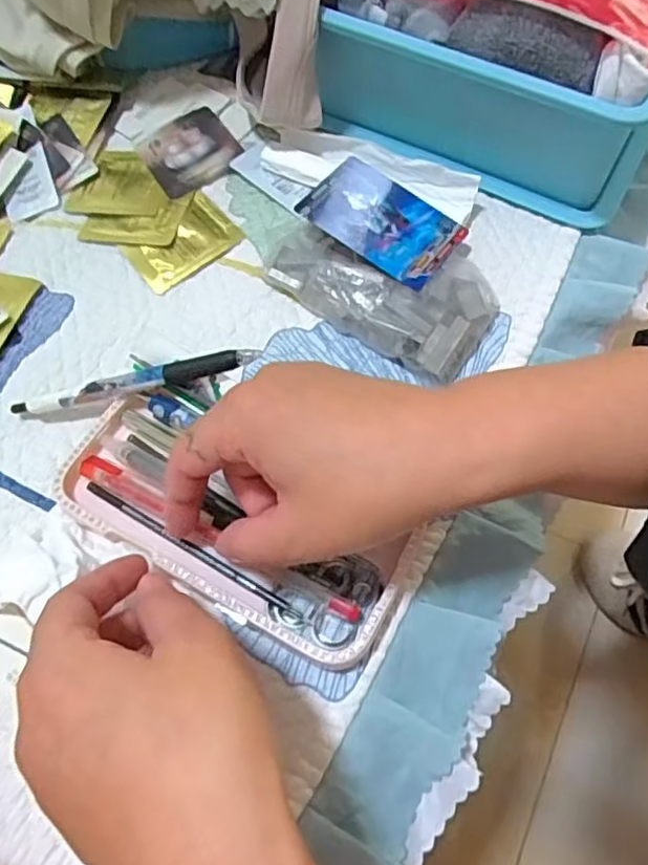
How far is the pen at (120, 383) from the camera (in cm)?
33.6
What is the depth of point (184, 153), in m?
0.443
